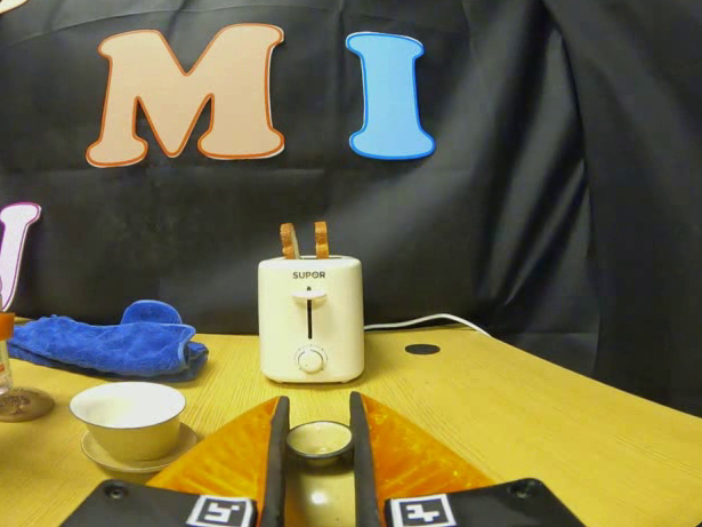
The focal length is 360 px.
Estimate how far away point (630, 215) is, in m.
0.544
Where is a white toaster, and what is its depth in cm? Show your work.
Position in the image: (311, 290)
Edges: (259, 321), (362, 318)
Size in the image = √((362 − 259)² + (321 − 318)²) = 103 px
True size ≈ 12.3 cm
Depth = focal length × true size / size in the image = 360 × 12.3 / 103 = 43.0 cm
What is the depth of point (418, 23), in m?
0.645
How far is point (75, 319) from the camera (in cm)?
63.8
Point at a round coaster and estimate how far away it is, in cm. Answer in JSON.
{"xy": [93, 450], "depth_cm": 20.0}
